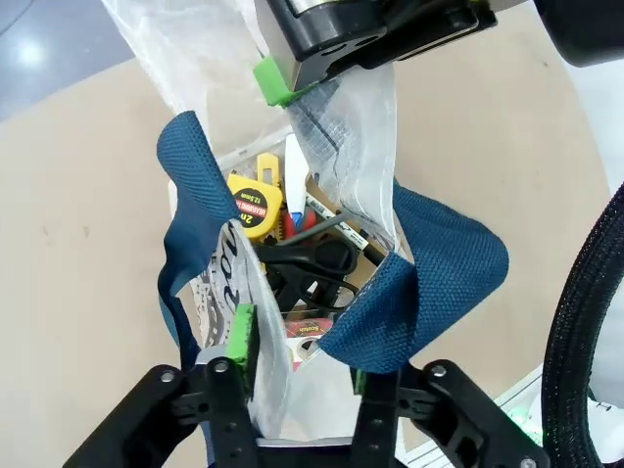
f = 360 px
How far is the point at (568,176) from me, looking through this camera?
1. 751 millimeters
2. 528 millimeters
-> 2
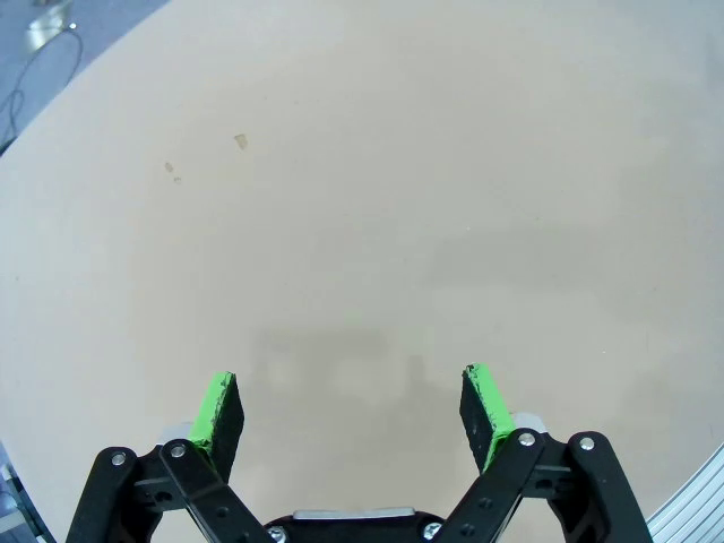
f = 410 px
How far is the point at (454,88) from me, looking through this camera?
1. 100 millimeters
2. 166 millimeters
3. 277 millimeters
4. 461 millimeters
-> 3
